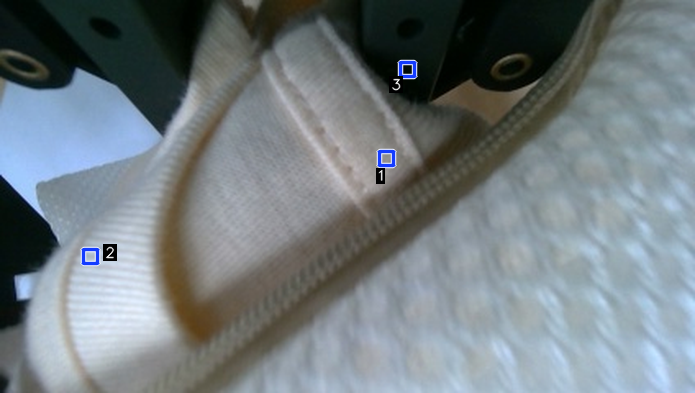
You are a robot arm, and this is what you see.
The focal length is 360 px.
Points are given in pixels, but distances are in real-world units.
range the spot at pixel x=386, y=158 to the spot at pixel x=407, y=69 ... 1.6 cm
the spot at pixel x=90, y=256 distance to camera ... 6.0 cm
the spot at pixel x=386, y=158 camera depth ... 6.1 cm
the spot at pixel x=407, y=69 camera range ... 6.2 cm
